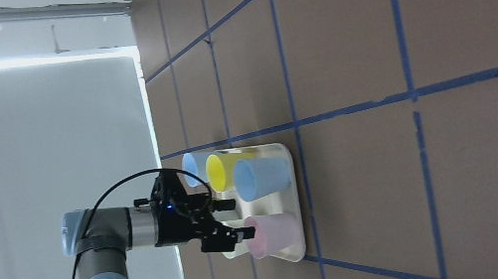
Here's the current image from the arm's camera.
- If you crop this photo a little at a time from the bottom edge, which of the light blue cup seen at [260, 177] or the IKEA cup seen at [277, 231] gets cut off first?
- The IKEA cup
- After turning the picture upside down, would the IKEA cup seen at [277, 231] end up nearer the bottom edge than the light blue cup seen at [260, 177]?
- No
